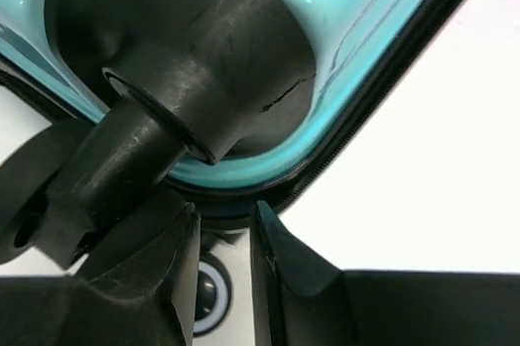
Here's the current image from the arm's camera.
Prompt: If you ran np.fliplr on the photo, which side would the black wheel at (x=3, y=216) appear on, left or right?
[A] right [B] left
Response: [A] right

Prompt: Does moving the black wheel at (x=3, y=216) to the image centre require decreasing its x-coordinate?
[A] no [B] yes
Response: [A] no

